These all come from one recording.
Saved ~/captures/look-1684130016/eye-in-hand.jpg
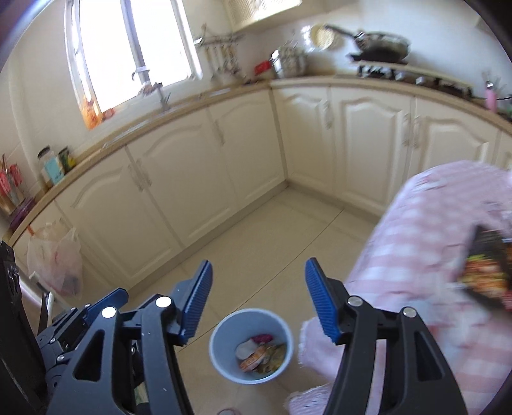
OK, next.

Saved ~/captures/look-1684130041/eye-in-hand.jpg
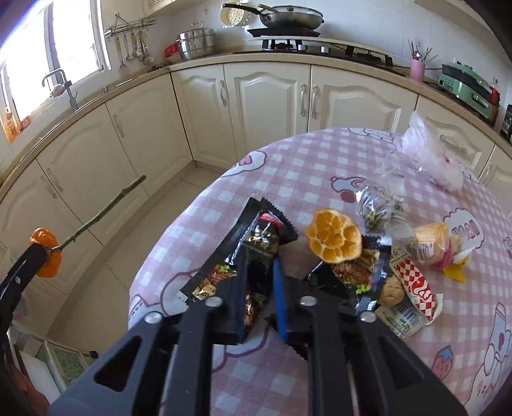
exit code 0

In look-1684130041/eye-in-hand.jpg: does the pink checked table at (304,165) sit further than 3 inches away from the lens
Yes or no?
yes
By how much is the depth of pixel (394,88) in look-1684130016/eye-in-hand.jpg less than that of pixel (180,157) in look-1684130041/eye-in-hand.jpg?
28.4 inches
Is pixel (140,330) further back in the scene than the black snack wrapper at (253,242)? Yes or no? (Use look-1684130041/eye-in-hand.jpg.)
no
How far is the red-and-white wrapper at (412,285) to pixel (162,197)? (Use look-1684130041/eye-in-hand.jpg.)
roughly 53.5 inches
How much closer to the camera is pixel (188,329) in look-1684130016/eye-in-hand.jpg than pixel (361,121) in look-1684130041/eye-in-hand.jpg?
21.4 inches
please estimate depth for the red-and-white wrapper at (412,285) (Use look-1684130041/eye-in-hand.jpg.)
roughly 3.8 inches
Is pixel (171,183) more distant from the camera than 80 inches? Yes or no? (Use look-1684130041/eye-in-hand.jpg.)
no
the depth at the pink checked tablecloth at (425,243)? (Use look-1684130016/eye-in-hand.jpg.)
roughly 4.7 inches
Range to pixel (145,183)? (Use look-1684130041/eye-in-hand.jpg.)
roughly 41.4 inches
